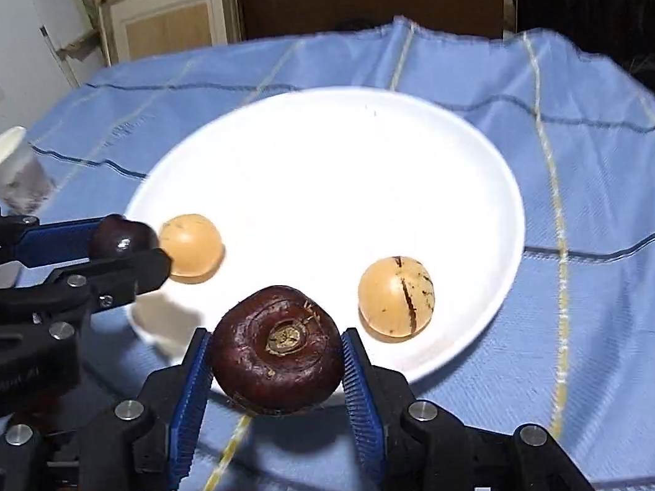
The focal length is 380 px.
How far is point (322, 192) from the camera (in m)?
0.27
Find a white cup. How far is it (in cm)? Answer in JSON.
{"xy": [4, 167], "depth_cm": 29.4}
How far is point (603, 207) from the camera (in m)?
0.21
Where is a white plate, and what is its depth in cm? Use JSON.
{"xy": [314, 185], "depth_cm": 28.1}
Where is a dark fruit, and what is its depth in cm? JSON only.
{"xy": [276, 358], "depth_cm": 10.9}
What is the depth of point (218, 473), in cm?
16.8
